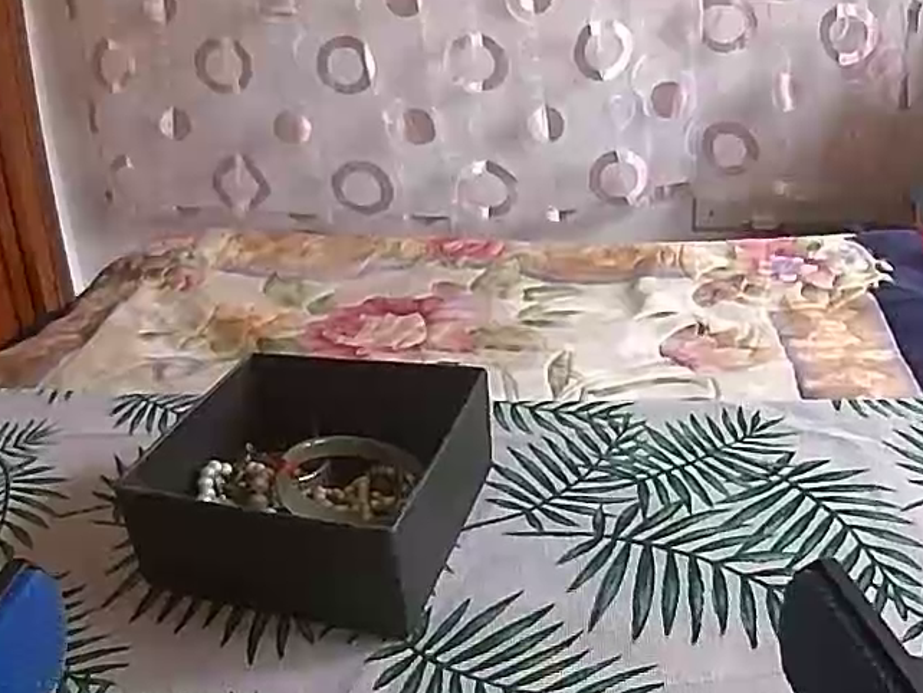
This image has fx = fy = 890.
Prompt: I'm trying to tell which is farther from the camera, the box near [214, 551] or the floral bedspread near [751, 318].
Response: The floral bedspread.

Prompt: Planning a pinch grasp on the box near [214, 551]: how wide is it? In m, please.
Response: Approx. 0.142 m.

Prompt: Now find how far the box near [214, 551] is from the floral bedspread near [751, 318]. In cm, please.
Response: Approx. 104.1 cm.

